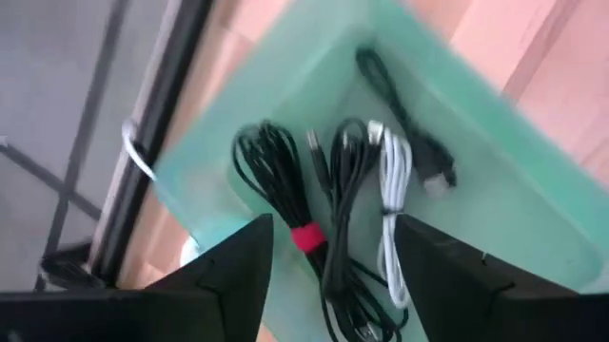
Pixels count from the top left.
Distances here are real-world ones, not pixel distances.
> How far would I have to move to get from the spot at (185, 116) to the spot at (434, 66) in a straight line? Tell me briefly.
Approximately 22.5 centimeters.
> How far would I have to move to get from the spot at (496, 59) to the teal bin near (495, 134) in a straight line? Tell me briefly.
Approximately 5.5 centimeters.
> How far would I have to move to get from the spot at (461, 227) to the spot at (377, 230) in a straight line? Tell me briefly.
Approximately 6.2 centimeters.
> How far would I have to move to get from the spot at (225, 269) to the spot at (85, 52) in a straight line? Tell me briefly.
Approximately 151.7 centimeters.
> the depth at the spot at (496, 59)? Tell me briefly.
It's 22.0 centimeters away.
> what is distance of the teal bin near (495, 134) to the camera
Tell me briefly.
The depth is 21.6 centimeters.
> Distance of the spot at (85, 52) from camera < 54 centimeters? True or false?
False
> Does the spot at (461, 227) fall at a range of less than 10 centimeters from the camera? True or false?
False
